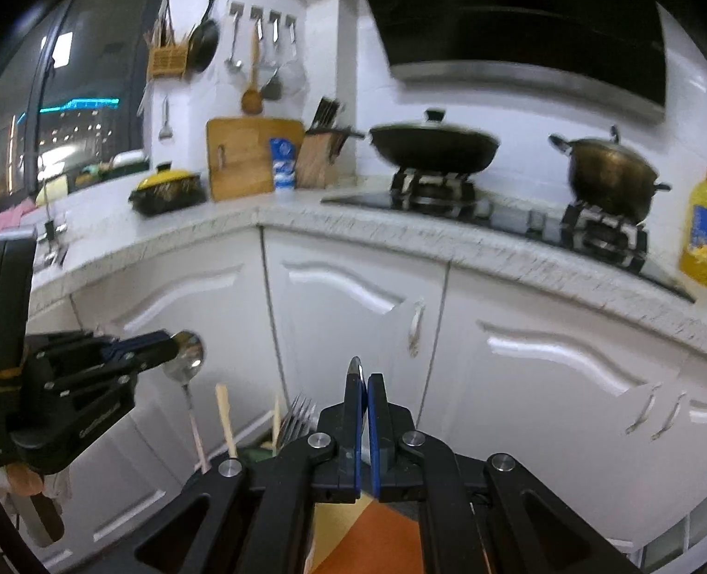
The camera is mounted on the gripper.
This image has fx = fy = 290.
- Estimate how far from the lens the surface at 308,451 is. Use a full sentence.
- As far as I can tell, the surface at 308,451 is 7.1 cm from the camera.
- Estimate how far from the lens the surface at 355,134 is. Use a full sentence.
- As far as I can tell, the surface at 355,134 is 69.4 cm from the camera.
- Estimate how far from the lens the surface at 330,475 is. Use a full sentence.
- As far as I can tell, the surface at 330,475 is 6.6 cm from the camera.
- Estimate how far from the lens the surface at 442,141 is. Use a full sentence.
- As far as I can tell, the surface at 442,141 is 51.6 cm from the camera.
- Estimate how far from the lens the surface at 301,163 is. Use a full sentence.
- As far as I can tell, the surface at 301,163 is 92.7 cm from the camera.
